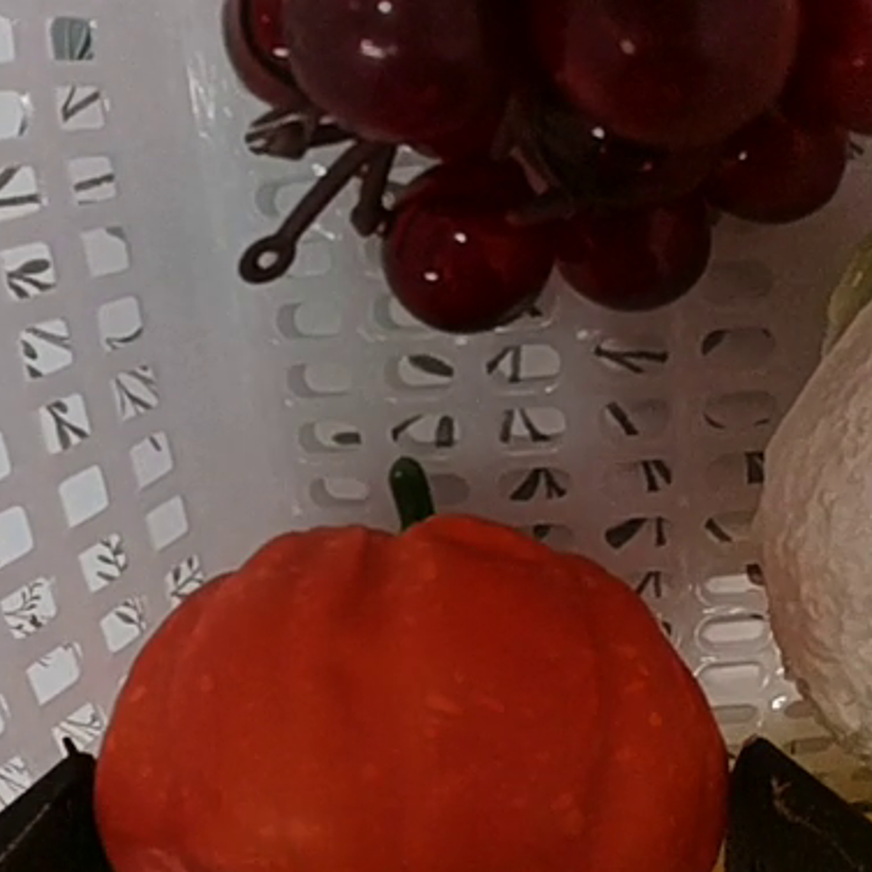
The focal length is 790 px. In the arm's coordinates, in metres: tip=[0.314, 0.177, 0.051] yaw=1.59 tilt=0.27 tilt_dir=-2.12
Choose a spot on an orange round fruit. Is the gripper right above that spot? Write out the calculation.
Orange round fruit: at (415, 734)
Where the gripper would land: (470, 621)
Offset right in the image ≈ 0.003 m
Offset up in the image ≈ 0.025 m (measured parallel to the ground, though from here the point appears below the landing spot)
Image right, in the arm's axes = (cos(yaw), sin(yaw)) = (cos(1.59), sin(1.59)) = (-0.019, 1.000)
Image up, in the arm's axes = (-sin(yaw), cos(yaw)) = (-1.000, -0.019)
Move = offset right × image right + offset up × image up = 0.003 × (-0.019, 1.000) + 0.025 × (-1.000, -0.019) = (-0.025, 0.003) m
Goal = tip + move = (0.314, 0.177) + (-0.025, 0.003) = (0.289, 0.180) m
Length of the move = √((-0.025)² + 0.003²) = 0.025 m
Lined up (within 0.02 m)? 0.025 ≥ 0.02, so no
